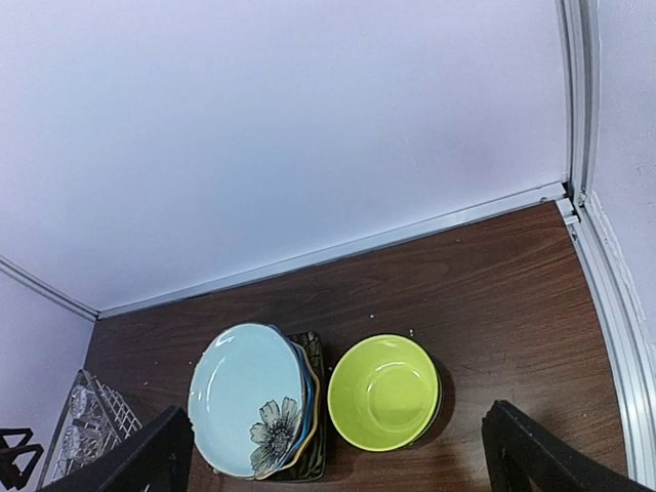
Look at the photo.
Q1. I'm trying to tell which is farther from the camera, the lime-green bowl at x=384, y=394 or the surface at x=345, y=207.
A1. The surface at x=345, y=207.

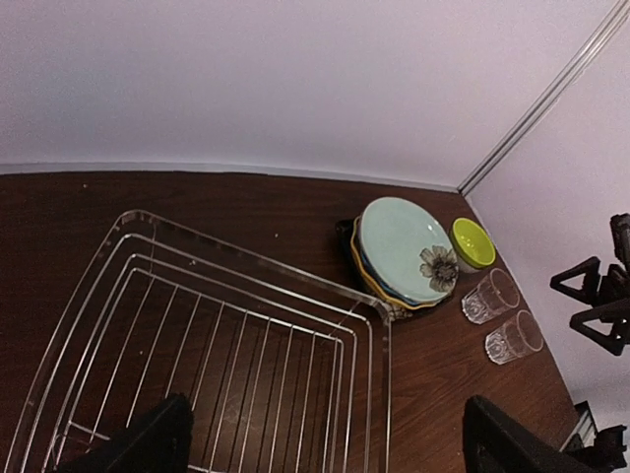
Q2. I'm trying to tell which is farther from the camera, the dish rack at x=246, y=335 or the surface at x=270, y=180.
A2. The surface at x=270, y=180.

